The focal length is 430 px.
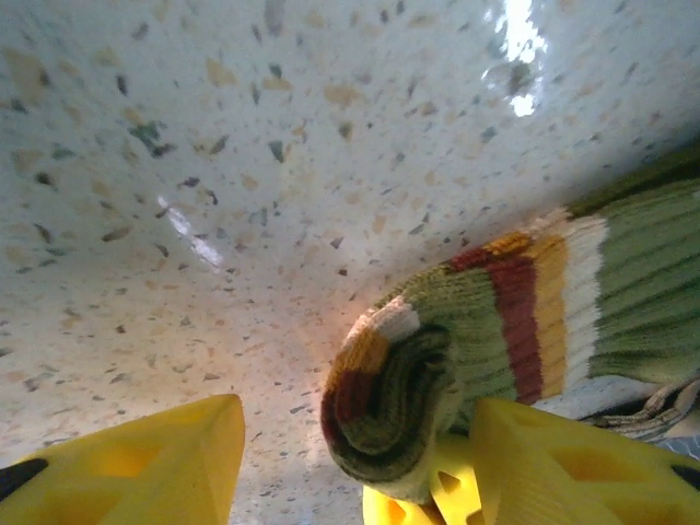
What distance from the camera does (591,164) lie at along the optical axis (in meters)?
0.09

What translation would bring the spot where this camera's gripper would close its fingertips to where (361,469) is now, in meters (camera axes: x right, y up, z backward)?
(0.002, -0.016, -0.009)

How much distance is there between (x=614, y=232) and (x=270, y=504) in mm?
152

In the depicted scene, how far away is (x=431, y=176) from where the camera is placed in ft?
0.26

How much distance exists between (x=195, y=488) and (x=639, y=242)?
0.11 metres

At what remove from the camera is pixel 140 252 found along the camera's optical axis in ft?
0.23

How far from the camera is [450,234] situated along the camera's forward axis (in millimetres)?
90

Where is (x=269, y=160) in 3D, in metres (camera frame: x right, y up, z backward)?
(-0.012, 0.016, -0.066)

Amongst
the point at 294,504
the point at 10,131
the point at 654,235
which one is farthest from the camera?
the point at 294,504

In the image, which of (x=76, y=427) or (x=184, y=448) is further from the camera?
(x=76, y=427)

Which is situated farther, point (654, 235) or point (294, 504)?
point (294, 504)

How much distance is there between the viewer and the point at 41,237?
6.2 cm

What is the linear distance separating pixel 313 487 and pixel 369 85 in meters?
0.15

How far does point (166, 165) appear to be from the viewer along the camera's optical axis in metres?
0.06

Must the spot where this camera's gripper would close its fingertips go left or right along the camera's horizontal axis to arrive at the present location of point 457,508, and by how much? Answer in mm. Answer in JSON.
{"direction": "right", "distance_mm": 27}

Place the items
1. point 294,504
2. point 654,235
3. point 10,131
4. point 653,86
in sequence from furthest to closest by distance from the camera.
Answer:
point 294,504, point 654,235, point 653,86, point 10,131

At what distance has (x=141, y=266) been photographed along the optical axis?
7.1 centimetres

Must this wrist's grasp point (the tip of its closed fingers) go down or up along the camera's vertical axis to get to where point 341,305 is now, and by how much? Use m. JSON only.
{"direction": "up", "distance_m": 0.025}

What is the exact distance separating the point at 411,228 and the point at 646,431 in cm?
21.2

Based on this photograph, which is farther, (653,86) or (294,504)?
(294,504)

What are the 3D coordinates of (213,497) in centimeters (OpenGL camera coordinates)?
(-2.5, -4.3, -7.6)

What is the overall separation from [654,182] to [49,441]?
0.487 feet

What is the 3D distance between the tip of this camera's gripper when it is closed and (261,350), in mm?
26

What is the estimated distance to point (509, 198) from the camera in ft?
0.29

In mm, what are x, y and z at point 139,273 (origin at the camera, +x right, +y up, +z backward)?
(-36, -2, -72)

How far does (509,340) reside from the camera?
0.11 metres

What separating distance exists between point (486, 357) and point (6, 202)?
0.340 feet
